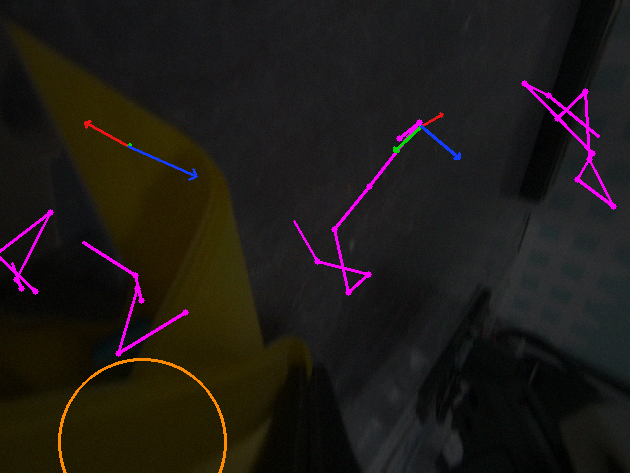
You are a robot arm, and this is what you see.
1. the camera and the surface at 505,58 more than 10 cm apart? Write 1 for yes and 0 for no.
1
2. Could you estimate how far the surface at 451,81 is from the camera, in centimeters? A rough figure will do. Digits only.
13
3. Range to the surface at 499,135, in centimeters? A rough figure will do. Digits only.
22
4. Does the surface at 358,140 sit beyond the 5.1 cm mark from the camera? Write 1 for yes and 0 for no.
1
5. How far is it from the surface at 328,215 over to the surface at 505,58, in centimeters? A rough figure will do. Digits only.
18
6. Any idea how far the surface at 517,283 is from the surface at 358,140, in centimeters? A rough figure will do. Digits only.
67
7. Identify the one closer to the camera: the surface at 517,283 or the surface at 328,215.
surface at 328,215
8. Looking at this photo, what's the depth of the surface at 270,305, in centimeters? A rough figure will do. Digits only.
9
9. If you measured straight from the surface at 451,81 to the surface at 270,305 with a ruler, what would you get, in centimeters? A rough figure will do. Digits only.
13
